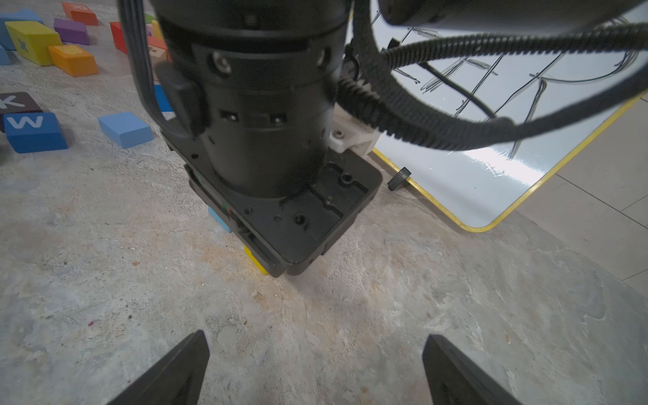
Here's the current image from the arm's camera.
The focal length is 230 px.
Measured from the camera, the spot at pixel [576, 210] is 40.7 centimetres away.
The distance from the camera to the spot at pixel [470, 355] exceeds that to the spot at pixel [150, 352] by 6.6 centimetres.
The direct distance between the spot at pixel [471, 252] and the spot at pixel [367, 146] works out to 25.9 centimetres.
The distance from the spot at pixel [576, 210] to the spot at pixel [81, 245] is 68.2 centimetres.
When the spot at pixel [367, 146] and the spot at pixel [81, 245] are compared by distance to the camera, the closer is the spot at pixel [367, 146].
